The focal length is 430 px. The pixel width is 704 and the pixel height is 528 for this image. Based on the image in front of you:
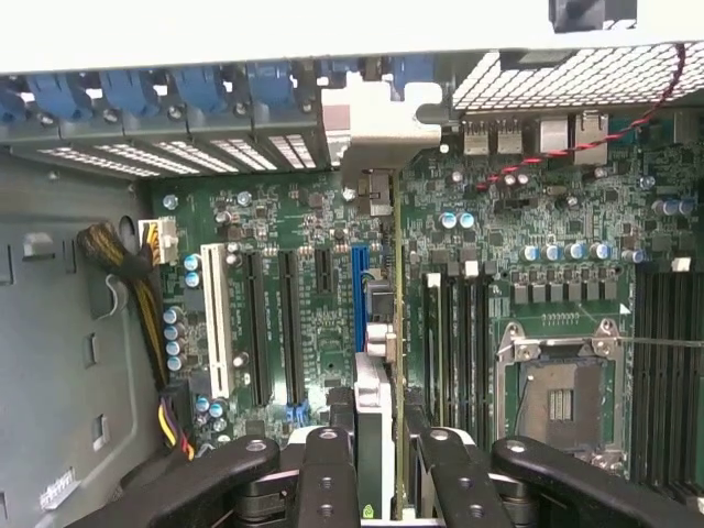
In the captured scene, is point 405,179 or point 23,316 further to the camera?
point 405,179

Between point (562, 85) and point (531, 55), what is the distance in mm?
80

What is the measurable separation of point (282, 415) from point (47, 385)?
0.413 feet

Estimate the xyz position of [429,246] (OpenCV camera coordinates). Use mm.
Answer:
(45, -13, 248)

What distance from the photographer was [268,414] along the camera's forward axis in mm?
257

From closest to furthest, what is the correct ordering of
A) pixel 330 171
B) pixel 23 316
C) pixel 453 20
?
pixel 453 20
pixel 23 316
pixel 330 171

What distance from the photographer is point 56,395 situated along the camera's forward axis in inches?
6.70

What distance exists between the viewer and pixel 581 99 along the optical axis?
0.20 metres

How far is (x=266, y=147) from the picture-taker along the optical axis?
167 millimetres

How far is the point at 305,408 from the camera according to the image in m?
0.25

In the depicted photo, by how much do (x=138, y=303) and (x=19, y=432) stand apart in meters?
0.09

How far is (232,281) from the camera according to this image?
249 millimetres

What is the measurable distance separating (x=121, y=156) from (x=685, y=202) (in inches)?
11.47

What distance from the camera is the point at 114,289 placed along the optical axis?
0.20 metres

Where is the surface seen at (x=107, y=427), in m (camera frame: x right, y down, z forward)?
(-0.115, 0.074, 0.202)

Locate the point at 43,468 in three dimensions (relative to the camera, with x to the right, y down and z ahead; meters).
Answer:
(-0.115, 0.075, 0.161)

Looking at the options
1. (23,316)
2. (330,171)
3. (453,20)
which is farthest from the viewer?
(330,171)

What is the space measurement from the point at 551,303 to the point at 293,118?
7.52 inches

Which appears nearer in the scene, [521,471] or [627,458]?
[521,471]

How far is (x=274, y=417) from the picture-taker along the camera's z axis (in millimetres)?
257

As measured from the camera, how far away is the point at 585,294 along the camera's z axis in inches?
9.74

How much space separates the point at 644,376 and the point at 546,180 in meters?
0.13

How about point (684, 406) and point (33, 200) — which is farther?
point (684, 406)
